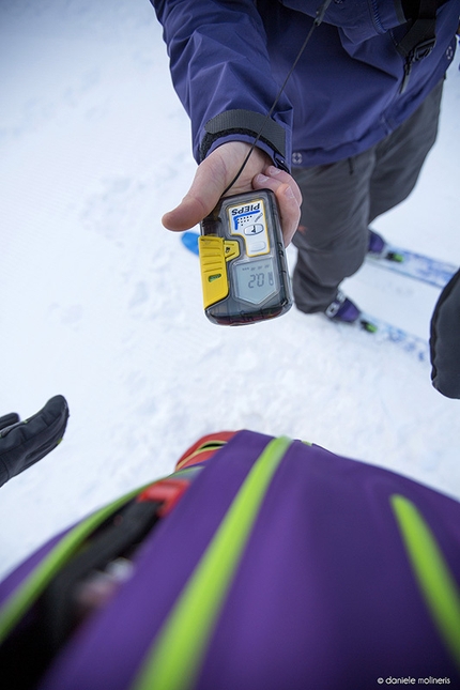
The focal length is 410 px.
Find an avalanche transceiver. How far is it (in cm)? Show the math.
Pixel: (244, 260)
Opposite edges: (244, 194), (244, 323)
Size in the image = 323 - 194 = 129 px
Real size ≈ 11.2 cm
Distance = focal length * real size / size in the image = 410 * 11.2 / 129 = 35.6 cm
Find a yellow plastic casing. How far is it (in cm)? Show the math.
Pixel: (215, 266)
Opposite edges: (211, 305), (217, 236)
Size in the image = sqrt((217 - 211)^2 + (305 - 236)^2) = 69 px
Real size ≈ 6.0 cm
Distance = focal length * real size / size in the image = 410 * 6.0 / 69 = 35.7 cm
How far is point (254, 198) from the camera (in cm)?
35.9
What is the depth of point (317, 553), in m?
0.184
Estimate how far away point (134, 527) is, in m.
0.215
